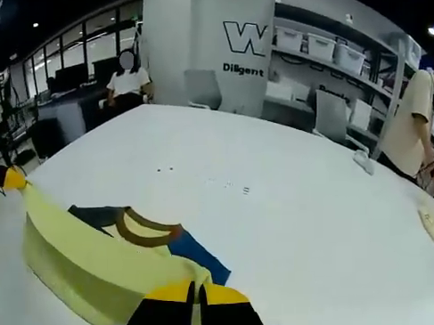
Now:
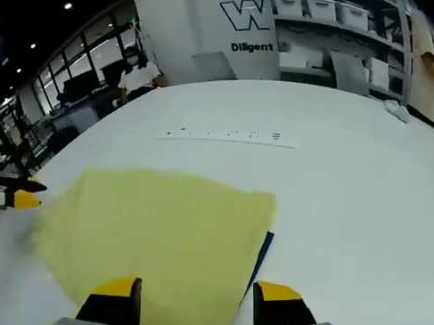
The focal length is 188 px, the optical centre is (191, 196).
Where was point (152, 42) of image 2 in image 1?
[149, 48]
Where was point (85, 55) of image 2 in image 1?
[80, 43]
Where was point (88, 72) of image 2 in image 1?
[80, 65]
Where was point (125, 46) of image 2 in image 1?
[121, 45]
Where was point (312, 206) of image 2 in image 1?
[261, 256]
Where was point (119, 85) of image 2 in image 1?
[108, 86]
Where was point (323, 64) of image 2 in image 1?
[307, 98]
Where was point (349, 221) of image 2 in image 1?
[287, 270]
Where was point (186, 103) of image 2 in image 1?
[173, 134]
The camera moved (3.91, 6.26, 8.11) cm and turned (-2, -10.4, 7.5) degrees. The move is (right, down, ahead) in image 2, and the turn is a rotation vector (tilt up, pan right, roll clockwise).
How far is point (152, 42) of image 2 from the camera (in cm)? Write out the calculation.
Match in image 1: (149, 48)
Lens distortion: too large to triangulate
Depth by eye ≈ 180.7 cm
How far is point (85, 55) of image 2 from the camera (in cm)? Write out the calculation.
Match in image 1: (80, 43)
Lens distortion: too large to triangulate
Depth by eye ≈ 285.6 cm
